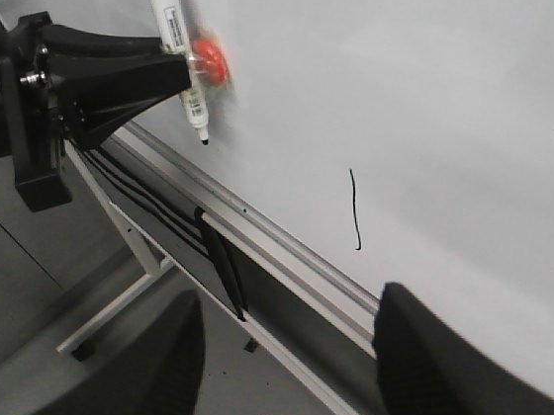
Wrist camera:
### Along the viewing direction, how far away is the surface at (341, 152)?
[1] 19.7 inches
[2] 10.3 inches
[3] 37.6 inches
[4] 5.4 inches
2

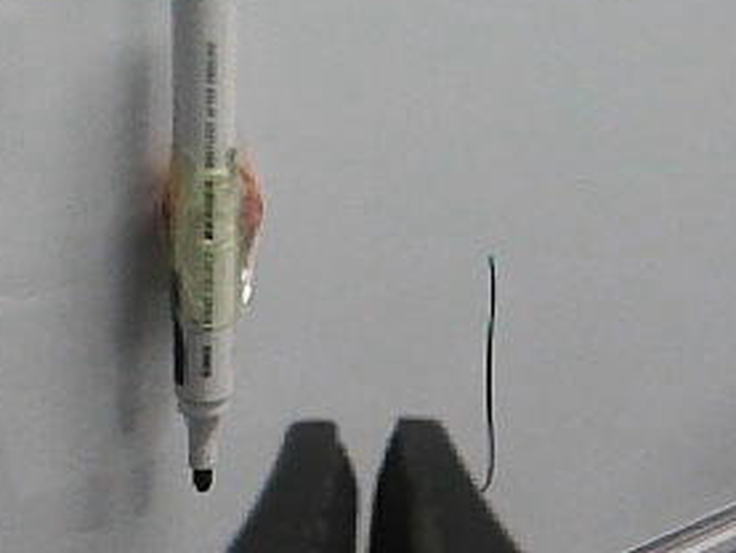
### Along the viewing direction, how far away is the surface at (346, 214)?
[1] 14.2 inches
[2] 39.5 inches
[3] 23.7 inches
1

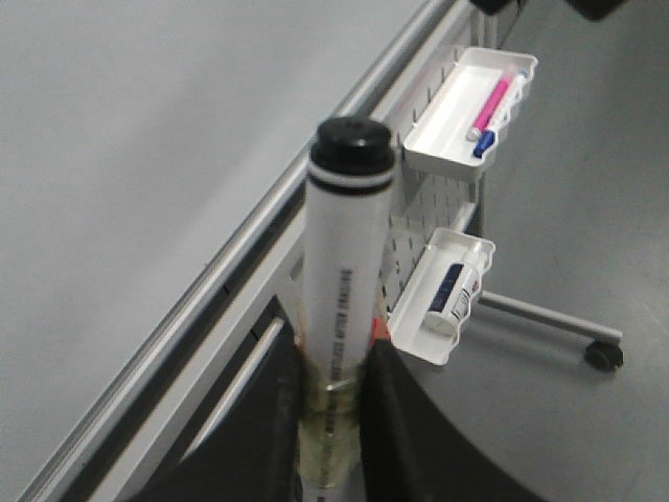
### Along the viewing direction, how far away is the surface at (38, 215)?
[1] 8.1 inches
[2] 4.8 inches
1

